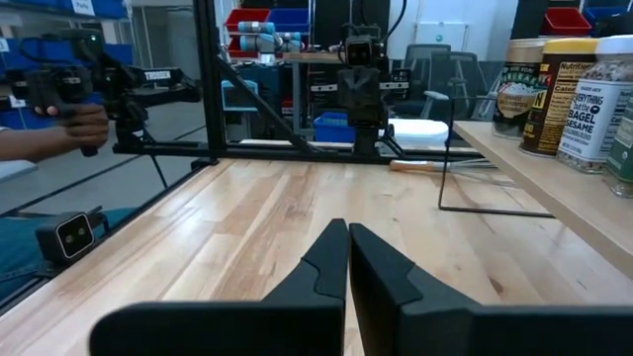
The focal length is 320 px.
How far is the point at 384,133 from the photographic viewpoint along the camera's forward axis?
81.0cm

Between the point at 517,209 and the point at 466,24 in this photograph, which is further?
the point at 466,24

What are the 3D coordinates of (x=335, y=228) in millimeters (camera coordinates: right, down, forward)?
(6, 15, 100)

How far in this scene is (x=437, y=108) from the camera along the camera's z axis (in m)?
2.691

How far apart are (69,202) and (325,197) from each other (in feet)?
8.141

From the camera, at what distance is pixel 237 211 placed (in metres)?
0.524

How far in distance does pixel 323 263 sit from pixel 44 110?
68.6 centimetres

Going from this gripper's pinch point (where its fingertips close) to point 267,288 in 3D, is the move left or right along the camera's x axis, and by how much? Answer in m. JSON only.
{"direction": "left", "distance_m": 0.065}

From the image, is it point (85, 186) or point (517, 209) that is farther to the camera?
point (85, 186)

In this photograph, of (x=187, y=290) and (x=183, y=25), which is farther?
(x=183, y=25)

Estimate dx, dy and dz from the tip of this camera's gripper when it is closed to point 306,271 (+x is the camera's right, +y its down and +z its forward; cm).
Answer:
(-1.3, 0.1, -3.9)

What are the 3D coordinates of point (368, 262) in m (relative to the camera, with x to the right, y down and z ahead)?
(0.012, 0.020, 0.077)

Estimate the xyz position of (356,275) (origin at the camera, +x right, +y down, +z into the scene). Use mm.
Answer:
(11, 26, 88)

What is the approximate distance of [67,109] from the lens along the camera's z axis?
0.565 metres

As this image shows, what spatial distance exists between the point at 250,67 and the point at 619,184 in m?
2.662

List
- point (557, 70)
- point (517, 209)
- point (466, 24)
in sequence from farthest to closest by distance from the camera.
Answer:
point (466, 24) → point (517, 209) → point (557, 70)

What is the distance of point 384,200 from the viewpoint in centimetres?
56.7

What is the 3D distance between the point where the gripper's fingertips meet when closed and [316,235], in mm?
352

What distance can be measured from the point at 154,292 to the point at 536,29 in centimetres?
337.9

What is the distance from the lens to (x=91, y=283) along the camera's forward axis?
0.355 metres

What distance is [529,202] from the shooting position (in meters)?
0.561

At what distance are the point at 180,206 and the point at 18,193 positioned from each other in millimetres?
2761

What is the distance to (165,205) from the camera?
0.541 meters

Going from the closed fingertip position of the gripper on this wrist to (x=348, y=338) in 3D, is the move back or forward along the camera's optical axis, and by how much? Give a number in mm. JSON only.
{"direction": "forward", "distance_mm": 181}

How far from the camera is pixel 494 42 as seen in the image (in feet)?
12.392

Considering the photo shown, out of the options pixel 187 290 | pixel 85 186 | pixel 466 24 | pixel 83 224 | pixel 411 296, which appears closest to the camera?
pixel 411 296
